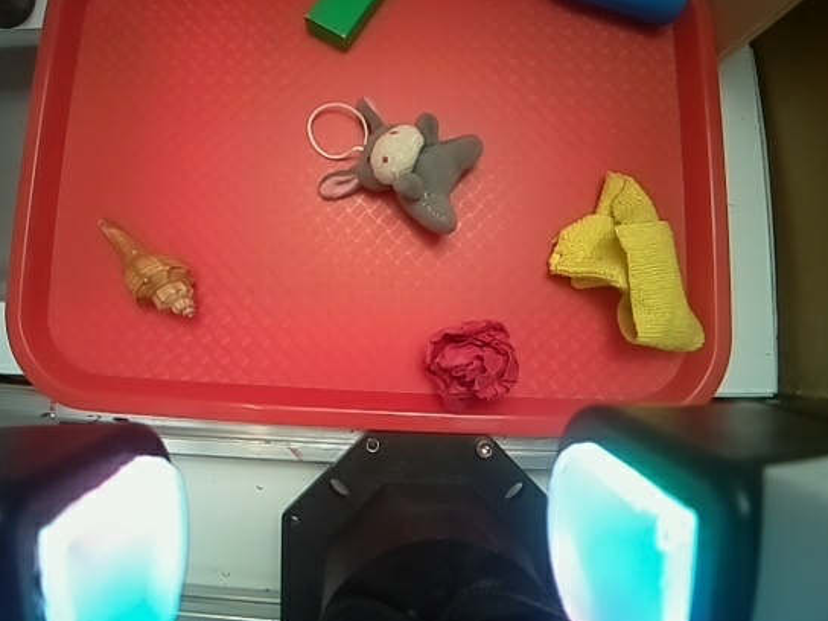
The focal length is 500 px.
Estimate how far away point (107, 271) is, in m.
0.290
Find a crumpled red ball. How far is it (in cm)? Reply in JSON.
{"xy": [472, 363], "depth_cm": 25.3}
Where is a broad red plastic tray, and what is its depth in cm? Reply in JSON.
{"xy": [194, 344], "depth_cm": 28.6}
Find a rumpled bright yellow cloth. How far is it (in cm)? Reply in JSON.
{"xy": [629, 262], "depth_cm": 25.0}
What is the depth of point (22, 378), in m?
0.286
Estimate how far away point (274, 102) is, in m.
0.301
